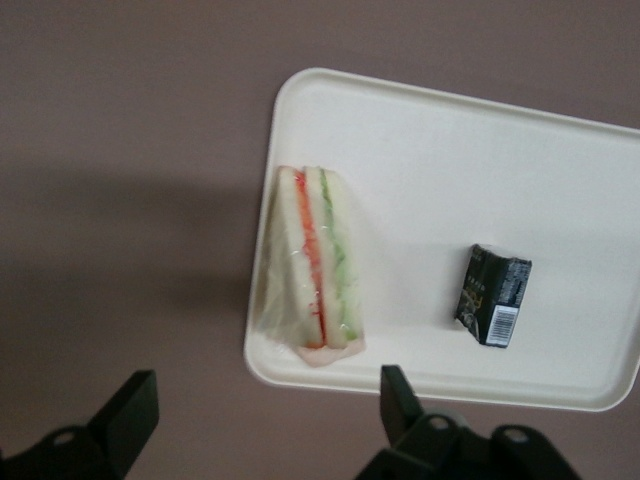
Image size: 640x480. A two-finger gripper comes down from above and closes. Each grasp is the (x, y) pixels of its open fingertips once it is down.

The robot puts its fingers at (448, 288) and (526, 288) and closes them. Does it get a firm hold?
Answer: Yes

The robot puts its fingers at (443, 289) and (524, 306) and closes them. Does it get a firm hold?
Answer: Yes

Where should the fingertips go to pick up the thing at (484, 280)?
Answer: [[464, 337], [510, 246]]

